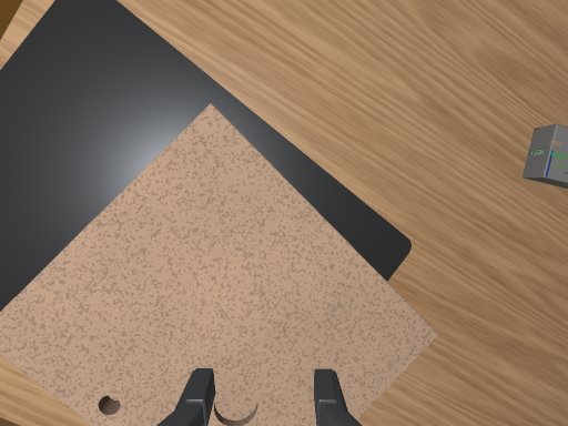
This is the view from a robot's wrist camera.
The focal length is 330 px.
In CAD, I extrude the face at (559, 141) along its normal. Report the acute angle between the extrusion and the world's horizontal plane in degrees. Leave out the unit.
89

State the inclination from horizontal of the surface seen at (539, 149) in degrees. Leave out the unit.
90

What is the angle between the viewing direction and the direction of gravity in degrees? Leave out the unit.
8

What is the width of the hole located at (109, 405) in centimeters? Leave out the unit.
1.1

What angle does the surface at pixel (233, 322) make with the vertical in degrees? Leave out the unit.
90

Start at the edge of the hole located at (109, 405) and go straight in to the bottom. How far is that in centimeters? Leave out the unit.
1.1

